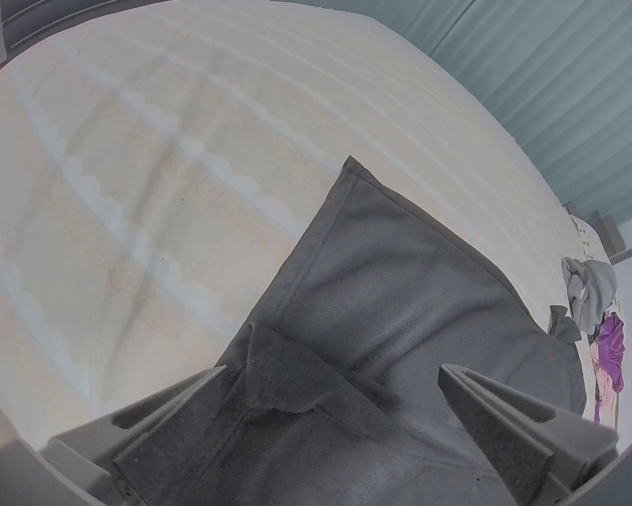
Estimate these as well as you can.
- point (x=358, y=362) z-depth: 12.6 cm
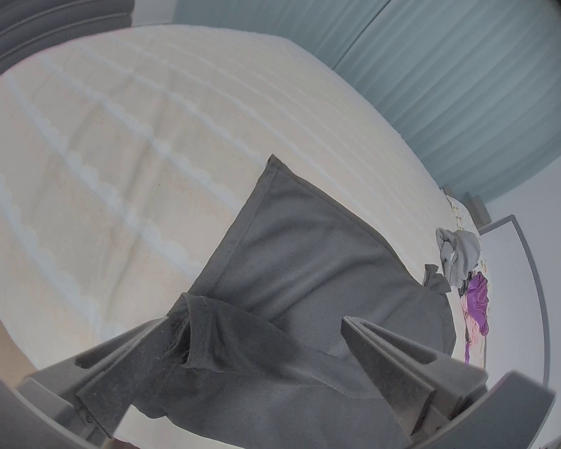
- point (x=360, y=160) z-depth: 40.3 cm
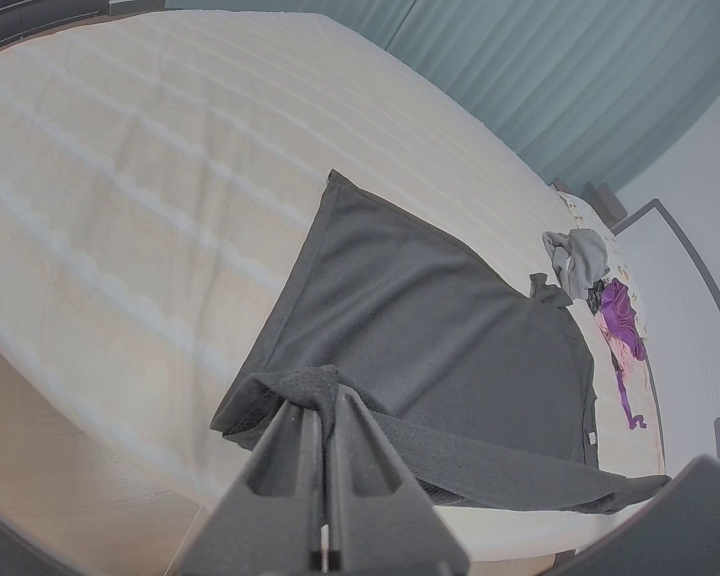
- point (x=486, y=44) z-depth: 103.1 cm
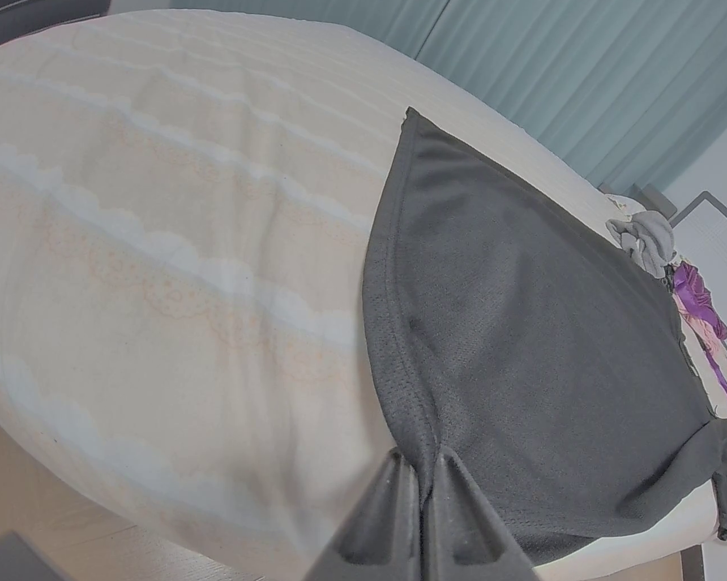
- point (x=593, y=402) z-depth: 14.8 cm
